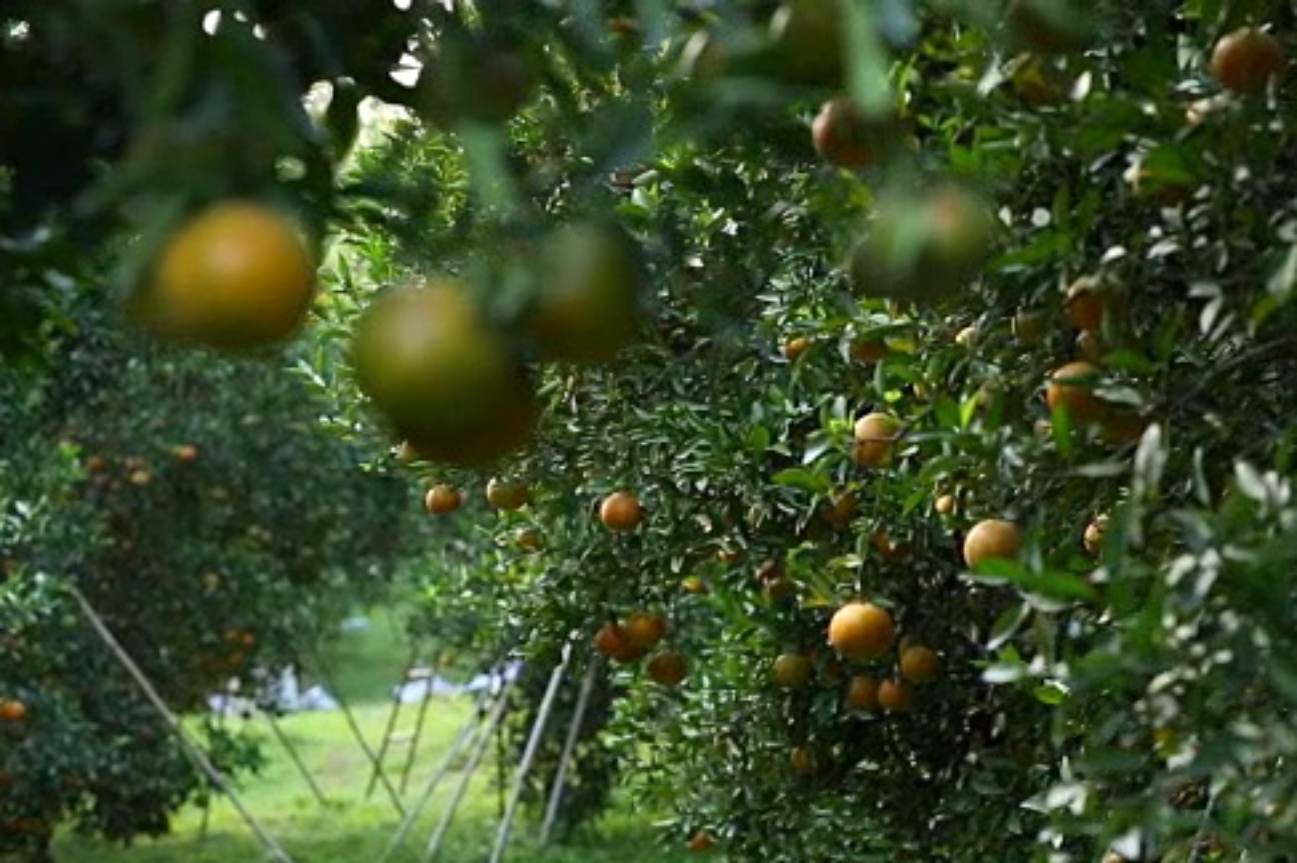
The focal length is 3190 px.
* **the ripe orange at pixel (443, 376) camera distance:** 109.4cm.
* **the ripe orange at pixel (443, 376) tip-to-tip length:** 7.0cm.
